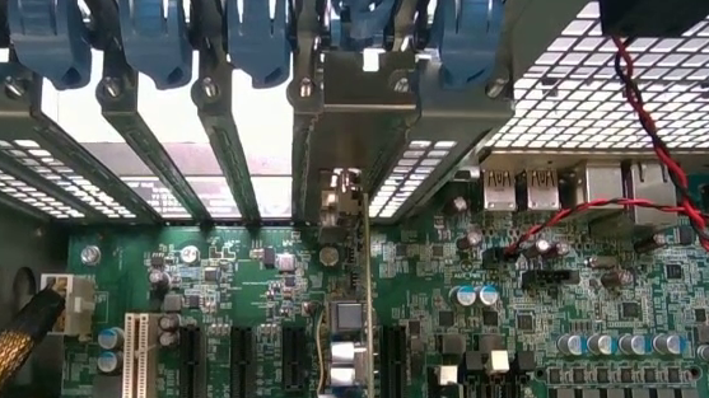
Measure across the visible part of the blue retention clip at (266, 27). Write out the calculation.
True span ≈ 1.1 cm
Edges: (228, 29), (288, 27)
Apparent span = √((288 - 228)² + (29 - 27)²) = 60 px
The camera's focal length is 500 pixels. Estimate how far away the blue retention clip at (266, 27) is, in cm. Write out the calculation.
Depth = focal length × true span / apparent span = 500 × 1.1 / 60 = 9.2 cm
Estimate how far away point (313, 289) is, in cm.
21.2
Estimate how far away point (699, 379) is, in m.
0.210
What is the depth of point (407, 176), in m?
0.150
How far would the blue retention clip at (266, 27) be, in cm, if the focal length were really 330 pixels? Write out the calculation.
Depth = focal length × true span / apparent span = 330 × 1.1 / 60 = 6.1 cm
